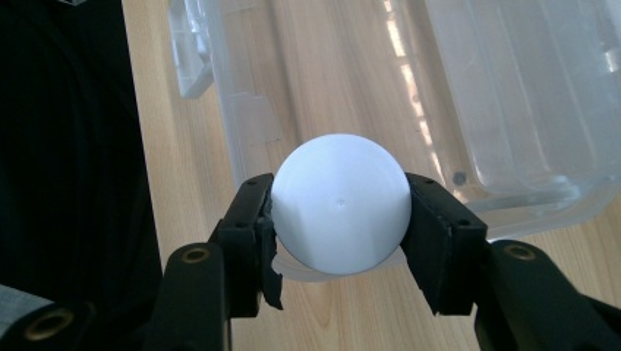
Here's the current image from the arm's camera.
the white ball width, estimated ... 4 cm
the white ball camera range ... 9 cm
